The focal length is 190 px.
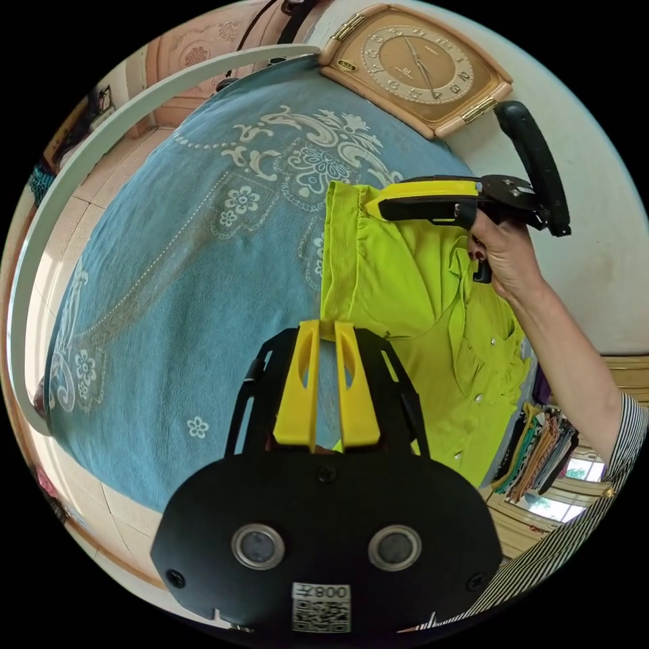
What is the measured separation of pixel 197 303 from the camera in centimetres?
16.0

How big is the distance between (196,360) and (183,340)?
0.078 feet

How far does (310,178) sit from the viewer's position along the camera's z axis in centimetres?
20.3

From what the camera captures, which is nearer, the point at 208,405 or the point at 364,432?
the point at 364,432

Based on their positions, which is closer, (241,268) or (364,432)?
(364,432)

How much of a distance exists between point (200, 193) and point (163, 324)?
14.9 cm

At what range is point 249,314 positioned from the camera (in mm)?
183

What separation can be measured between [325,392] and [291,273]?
146 millimetres

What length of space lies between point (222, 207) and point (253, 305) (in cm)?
11.8

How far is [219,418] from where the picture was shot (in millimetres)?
167

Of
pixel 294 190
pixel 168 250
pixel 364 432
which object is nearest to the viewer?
pixel 364 432

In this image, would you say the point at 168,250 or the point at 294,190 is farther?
the point at 294,190

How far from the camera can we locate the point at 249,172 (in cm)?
17.2

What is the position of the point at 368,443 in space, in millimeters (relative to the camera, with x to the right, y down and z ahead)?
(14, 41, 61)

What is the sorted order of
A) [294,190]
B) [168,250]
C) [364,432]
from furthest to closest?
[294,190], [168,250], [364,432]

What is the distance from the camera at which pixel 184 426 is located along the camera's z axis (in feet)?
0.489

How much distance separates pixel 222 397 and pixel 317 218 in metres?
0.230

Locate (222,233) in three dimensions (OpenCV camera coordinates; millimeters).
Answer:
(-112, -101, 167)

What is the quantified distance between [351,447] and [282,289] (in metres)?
0.170

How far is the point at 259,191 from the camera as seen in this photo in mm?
180

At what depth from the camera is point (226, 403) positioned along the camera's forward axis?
171 mm

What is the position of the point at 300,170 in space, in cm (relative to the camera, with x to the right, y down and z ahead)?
(-3.7, -21.0, 19.7)

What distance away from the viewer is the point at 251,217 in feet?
0.588
